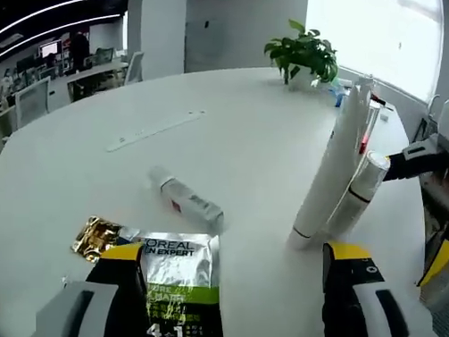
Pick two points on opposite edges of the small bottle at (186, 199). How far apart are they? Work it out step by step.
Actual size ≈ 3.1 cm
Edges: (178, 211), (193, 190)
Size in the image = √((193 − 178)² + (211 − 190)²) = 26 px
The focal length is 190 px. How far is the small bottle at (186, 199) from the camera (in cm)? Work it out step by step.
Depth = focal length × actual size / size in the image = 190 × 3.1 / 26 = 22.7 cm
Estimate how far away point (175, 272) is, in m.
0.160
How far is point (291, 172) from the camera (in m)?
0.311
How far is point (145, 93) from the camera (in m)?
0.646
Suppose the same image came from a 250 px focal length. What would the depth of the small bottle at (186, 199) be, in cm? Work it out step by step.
Depth = focal length × actual size / size in the image = 250 × 3.1 / 26 = 29.8 cm
